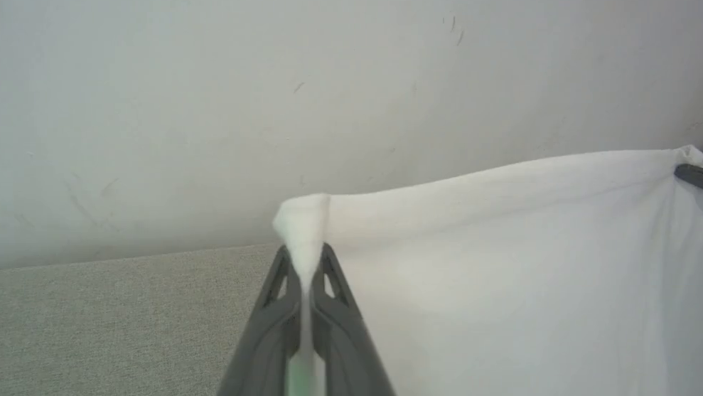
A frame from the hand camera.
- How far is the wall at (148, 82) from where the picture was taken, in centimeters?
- 31.4 cm
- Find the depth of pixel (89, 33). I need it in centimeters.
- 27.1 cm
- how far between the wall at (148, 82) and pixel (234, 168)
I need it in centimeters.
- 13.3 cm
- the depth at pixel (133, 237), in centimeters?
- 43.3 cm
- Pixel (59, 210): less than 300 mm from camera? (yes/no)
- no
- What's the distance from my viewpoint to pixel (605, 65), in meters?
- 0.475 m
